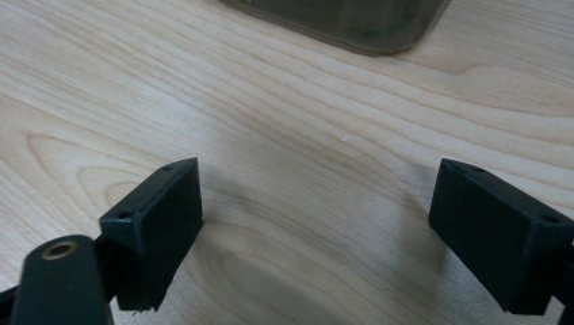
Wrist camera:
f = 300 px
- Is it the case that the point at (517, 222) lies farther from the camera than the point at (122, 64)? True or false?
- false
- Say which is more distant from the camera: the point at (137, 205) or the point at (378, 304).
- the point at (378, 304)
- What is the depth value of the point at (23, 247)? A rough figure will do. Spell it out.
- ten centimetres
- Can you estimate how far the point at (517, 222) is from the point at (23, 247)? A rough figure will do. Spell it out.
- fourteen centimetres
